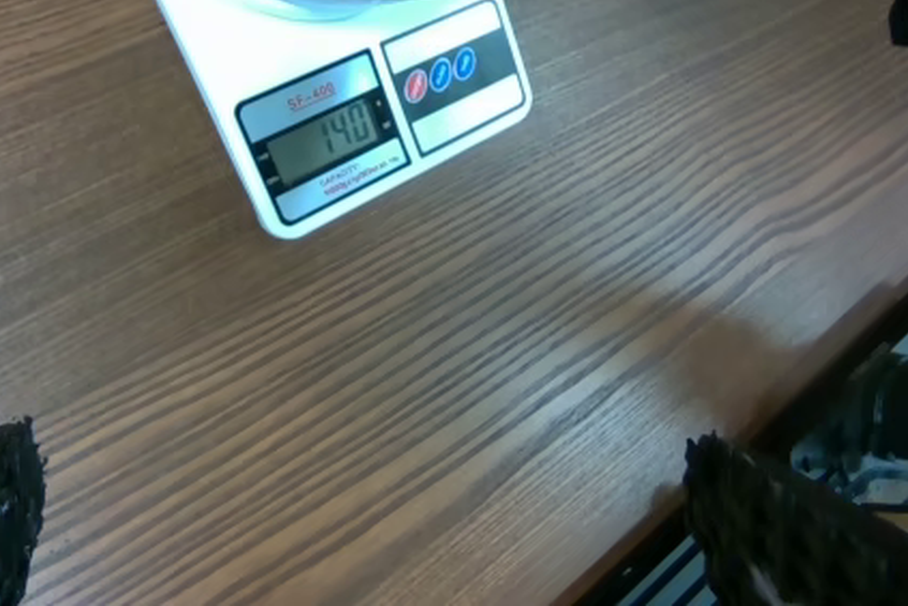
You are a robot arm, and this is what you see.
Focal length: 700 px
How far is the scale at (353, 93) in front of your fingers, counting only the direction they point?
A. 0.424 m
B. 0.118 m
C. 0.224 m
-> C
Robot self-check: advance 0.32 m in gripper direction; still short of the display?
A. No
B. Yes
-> A
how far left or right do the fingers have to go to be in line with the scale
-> left by 0.012 m
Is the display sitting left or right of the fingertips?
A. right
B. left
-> B
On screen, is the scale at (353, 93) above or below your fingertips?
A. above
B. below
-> A
